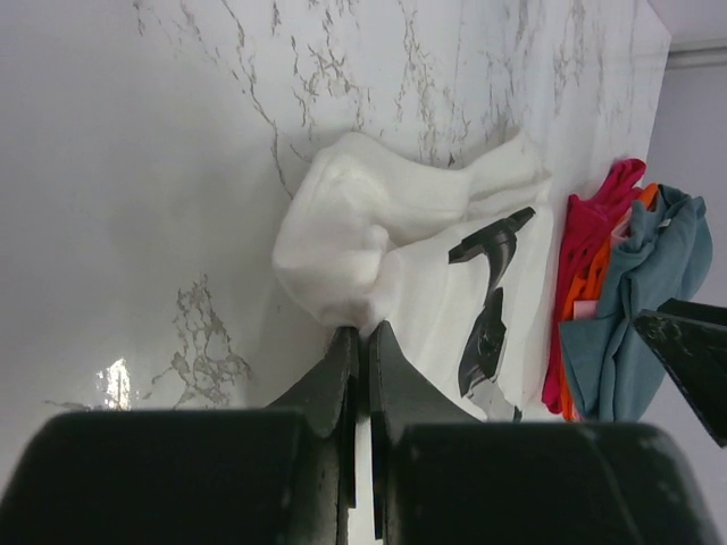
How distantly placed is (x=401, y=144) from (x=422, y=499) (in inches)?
7.91

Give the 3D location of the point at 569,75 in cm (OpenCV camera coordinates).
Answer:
(15.9, -15.9, 35.2)

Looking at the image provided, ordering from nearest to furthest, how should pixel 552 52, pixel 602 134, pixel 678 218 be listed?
pixel 552 52 → pixel 602 134 → pixel 678 218

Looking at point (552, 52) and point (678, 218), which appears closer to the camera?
point (552, 52)

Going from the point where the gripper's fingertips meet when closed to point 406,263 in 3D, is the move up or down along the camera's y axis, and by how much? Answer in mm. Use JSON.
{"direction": "up", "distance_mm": 23}

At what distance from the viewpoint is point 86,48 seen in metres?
0.114

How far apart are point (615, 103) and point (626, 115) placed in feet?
0.185

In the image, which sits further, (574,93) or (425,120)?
(574,93)

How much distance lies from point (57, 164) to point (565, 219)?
40.0cm

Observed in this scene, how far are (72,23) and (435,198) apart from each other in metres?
0.156

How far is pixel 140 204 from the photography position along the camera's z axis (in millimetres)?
132

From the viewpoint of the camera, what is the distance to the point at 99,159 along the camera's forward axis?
121 mm

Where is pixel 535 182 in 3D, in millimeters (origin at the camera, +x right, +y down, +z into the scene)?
(108, -60, 289)

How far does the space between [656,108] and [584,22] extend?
33.0 centimetres

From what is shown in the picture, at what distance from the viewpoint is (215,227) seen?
0.498 feet

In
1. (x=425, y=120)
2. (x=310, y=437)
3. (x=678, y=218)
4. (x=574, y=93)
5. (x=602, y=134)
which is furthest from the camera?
(x=678, y=218)

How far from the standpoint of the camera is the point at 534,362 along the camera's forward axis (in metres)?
0.438

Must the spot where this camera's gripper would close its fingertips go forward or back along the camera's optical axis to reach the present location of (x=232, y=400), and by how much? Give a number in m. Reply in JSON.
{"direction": "forward", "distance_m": 0.024}

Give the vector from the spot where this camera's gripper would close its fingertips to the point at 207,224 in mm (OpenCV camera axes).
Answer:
(-53, -36, 0)

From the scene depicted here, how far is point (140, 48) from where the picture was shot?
12.3 centimetres

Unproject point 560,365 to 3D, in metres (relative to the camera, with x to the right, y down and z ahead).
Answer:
(0.196, 0.093, 0.456)

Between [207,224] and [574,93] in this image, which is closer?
[207,224]

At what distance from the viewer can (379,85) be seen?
19.6cm

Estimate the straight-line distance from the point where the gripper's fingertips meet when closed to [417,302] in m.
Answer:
0.046

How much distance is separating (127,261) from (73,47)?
0.058 metres

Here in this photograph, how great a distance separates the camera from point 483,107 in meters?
0.265

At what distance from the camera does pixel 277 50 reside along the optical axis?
0.508ft
